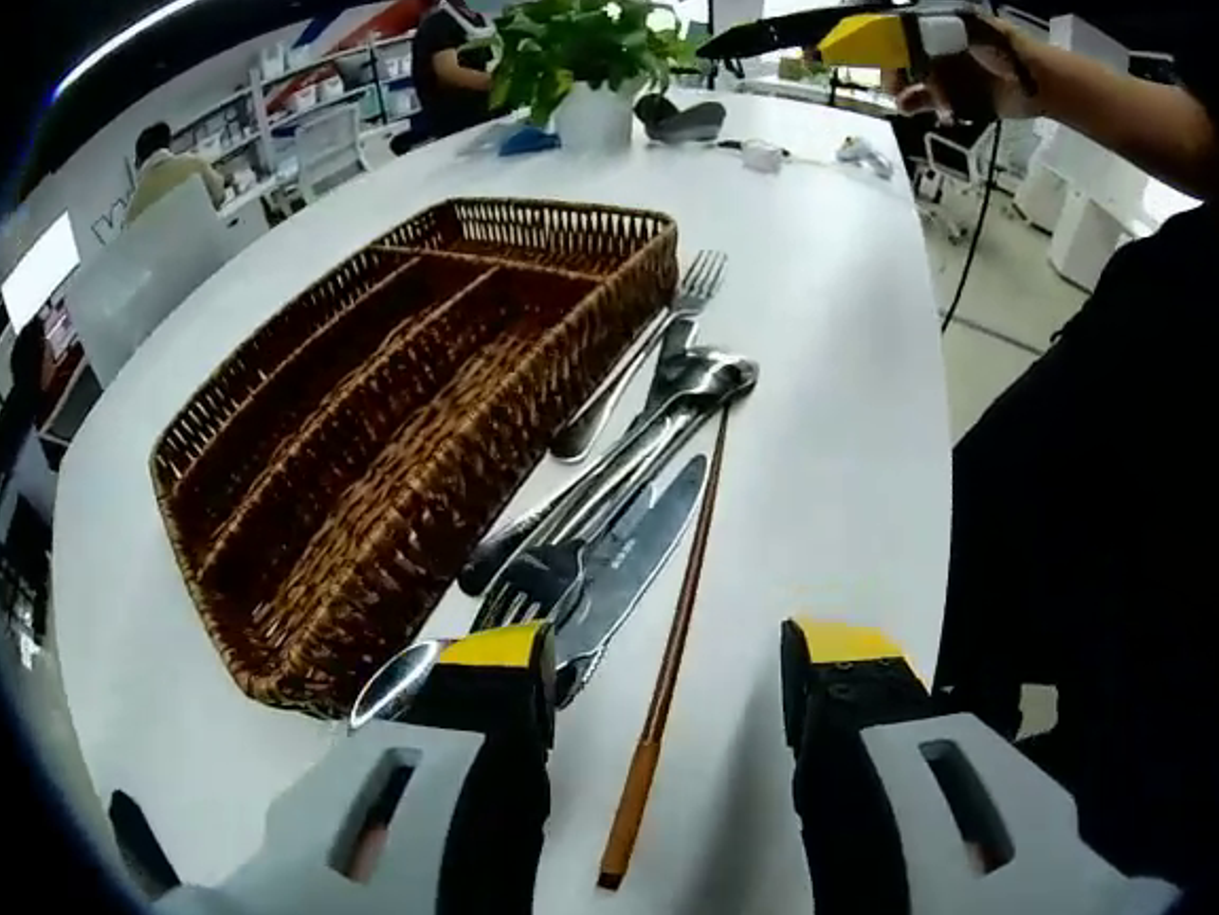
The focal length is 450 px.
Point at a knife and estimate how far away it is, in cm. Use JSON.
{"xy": [635, 549], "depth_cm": 18.3}
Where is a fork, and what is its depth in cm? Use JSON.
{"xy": [570, 445], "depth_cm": 21.8}
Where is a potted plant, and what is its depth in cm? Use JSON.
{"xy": [583, 58], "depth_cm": 48.1}
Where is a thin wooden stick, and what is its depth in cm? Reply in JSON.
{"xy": [631, 810], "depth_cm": 11.3}
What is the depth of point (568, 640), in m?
0.156
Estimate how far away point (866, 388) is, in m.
0.245
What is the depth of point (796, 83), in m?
2.513
